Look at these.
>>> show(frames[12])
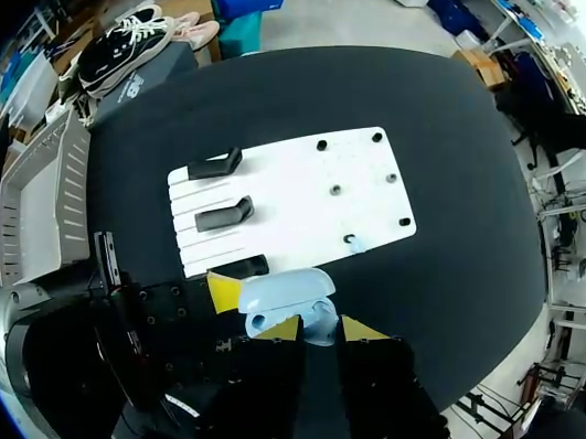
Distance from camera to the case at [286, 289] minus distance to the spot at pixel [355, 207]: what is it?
-17.7 centimetres
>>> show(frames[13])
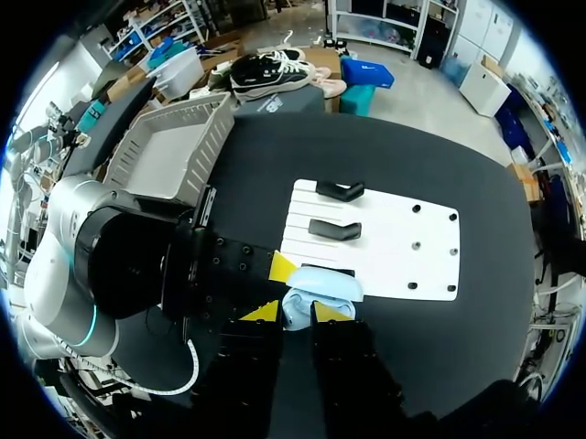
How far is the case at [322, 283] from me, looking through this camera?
10.9 centimetres
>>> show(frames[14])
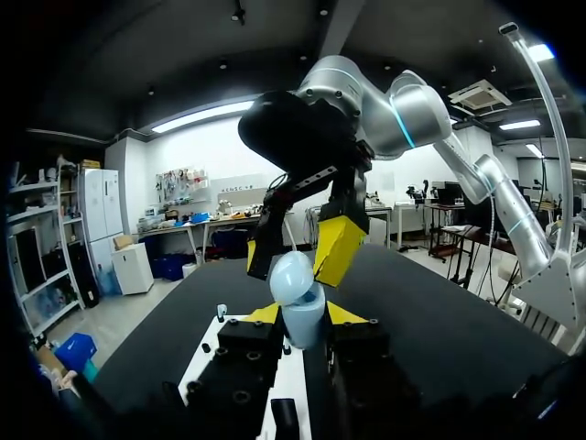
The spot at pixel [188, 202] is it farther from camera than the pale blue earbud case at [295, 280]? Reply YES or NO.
YES
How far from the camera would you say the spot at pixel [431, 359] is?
17.1 centimetres
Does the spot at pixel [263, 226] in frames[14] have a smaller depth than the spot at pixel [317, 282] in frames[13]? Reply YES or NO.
NO
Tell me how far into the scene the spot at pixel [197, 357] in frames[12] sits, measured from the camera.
10.7 centimetres
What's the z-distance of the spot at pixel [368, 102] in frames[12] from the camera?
31.0 centimetres
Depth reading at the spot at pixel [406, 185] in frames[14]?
307.6 centimetres
